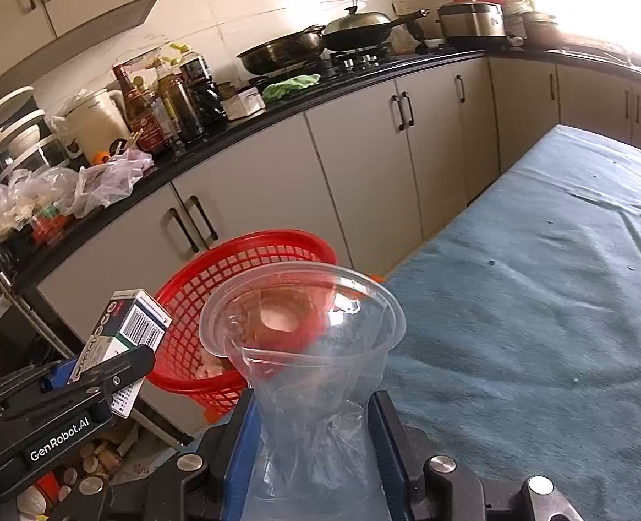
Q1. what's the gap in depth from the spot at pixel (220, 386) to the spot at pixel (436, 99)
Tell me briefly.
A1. 93.0 centimeters.

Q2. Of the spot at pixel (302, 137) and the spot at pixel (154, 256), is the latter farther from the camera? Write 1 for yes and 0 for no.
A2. 0

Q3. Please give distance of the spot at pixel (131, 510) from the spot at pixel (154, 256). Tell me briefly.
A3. Close to 74.4 centimeters.

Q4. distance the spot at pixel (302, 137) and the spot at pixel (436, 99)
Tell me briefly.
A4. It comes to 63.5 centimeters.

